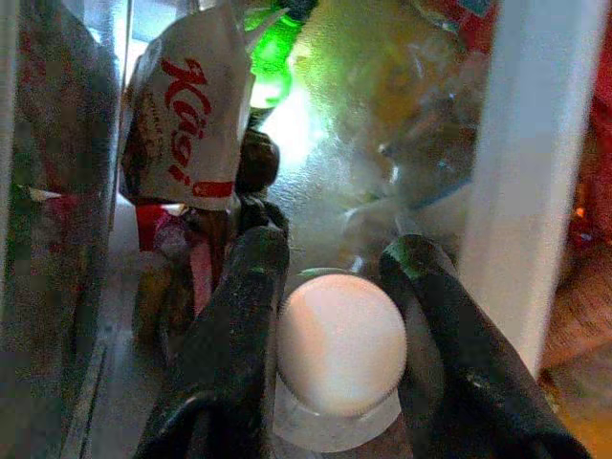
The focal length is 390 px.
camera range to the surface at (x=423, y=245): 0.093 m
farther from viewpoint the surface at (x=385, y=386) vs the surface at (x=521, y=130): the surface at (x=521, y=130)
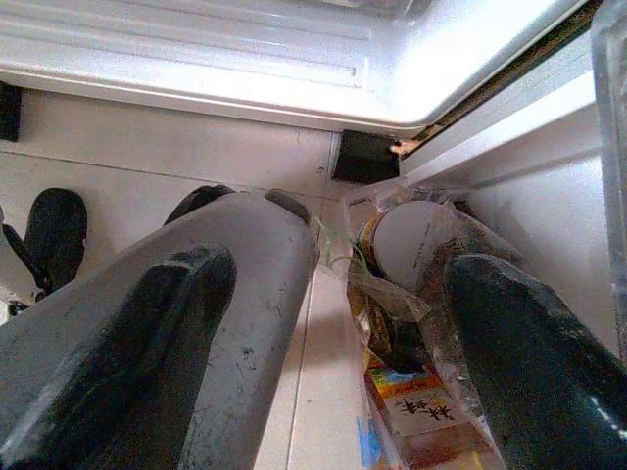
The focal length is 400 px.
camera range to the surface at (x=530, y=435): 0.069 m
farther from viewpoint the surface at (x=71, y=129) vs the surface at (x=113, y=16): the surface at (x=71, y=129)
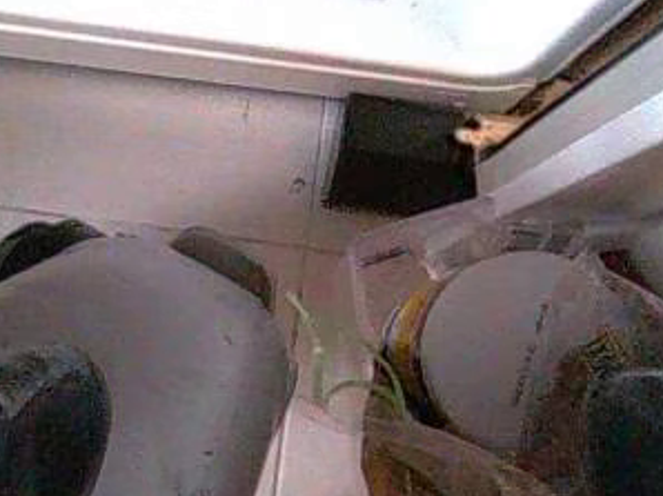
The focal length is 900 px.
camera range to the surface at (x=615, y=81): 0.343 m
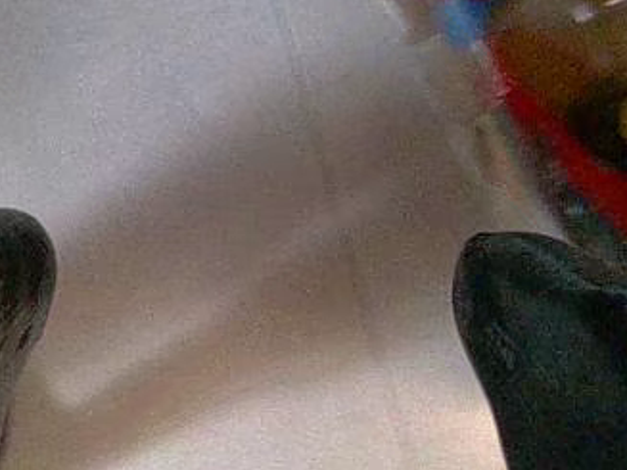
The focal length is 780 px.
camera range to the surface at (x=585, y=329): 0.078 m
